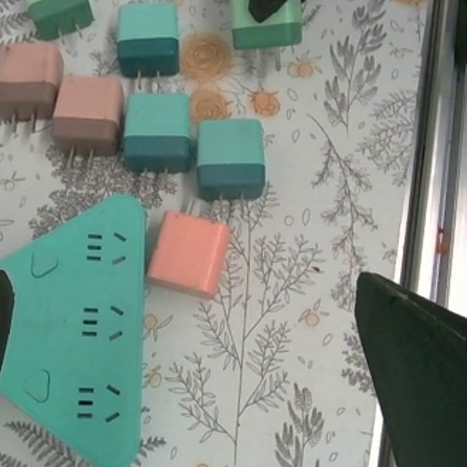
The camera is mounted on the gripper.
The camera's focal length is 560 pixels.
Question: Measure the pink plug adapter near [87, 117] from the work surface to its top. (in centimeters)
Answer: ~2.8 centimetres

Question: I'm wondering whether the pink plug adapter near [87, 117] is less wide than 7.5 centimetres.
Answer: yes

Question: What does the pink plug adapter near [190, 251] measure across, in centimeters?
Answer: ~4.0 centimetres

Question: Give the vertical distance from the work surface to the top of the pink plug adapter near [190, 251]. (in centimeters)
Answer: ~2.8 centimetres

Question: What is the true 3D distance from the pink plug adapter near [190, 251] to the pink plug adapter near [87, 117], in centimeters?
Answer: ~10.9 centimetres

